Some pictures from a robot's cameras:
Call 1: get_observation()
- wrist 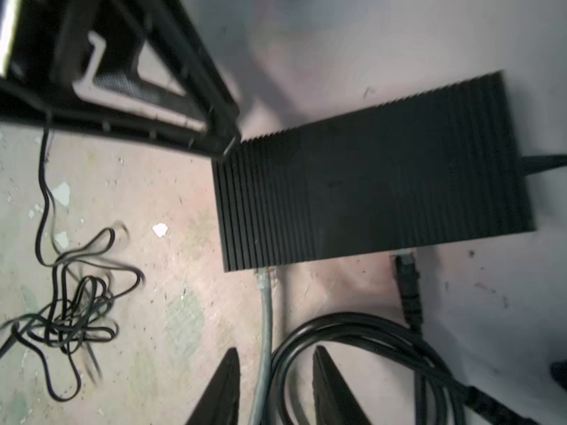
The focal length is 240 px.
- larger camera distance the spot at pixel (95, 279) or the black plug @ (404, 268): The spot at pixel (95, 279).
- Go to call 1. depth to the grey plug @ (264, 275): 13.9 cm.
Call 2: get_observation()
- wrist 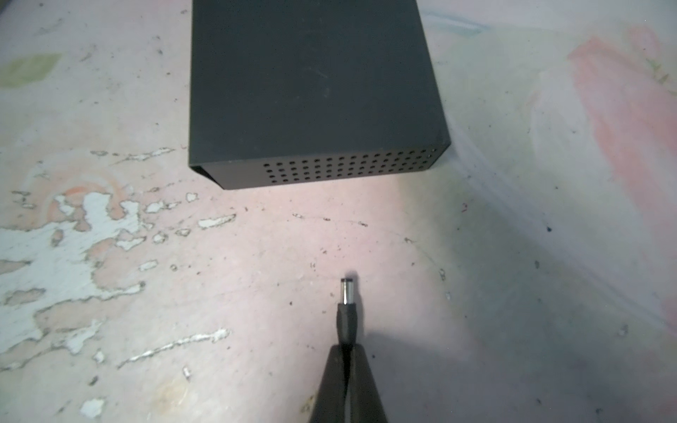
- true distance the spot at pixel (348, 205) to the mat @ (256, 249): 4.6 cm.
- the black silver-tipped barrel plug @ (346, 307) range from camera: 10.0 cm.
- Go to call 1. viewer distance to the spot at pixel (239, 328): 15.2 cm.
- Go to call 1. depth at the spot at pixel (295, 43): 15.8 cm.
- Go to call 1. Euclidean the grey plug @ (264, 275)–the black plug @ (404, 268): 7.4 cm.
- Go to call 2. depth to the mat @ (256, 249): 10.7 cm.
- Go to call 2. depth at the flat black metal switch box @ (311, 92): 10.0 cm.
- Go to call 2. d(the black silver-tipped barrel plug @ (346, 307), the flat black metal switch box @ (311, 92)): 8.6 cm.
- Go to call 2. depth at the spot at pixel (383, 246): 11.2 cm.
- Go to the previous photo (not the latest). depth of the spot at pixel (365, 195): 11.8 cm.
